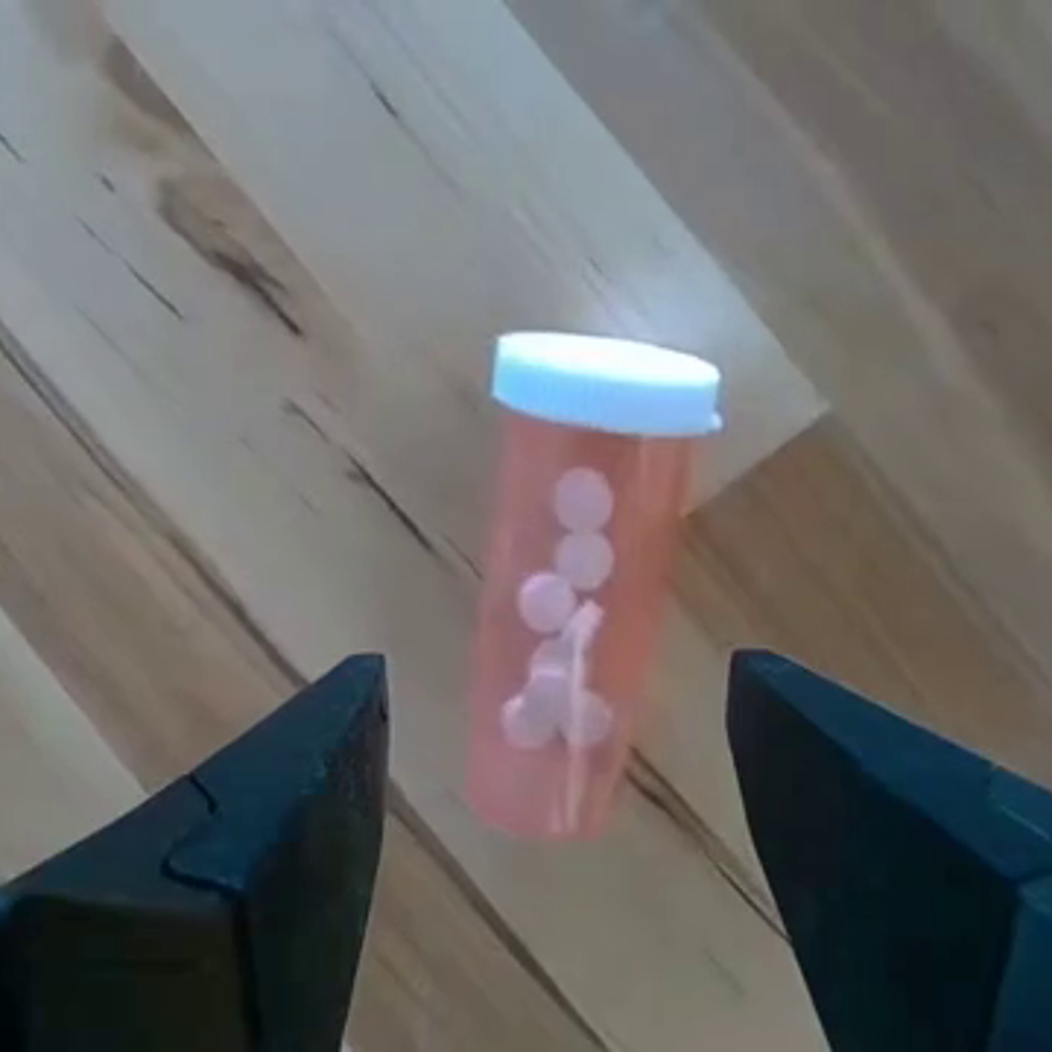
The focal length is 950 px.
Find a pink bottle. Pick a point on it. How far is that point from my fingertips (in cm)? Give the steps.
Where the fingertips would meet: pixel (573, 689), depth ≈ 10.9 cm
Pink bottle: pixel (612, 398), depth ≈ 10.4 cm
Ahead = object depth - fingertip depth = 10.4 - 10.9 = -0.5 cm
Right of the fingertips ≈ 0.4 cm
Down from the fingertips ≈ -3.3 cm
Distance = √(ahead² + right² + down²) = √((-0.5)² + 0.4² + (-3.3)²) = 3.4 cm
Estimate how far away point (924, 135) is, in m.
0.109
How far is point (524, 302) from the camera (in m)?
0.128
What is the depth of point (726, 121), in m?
0.115
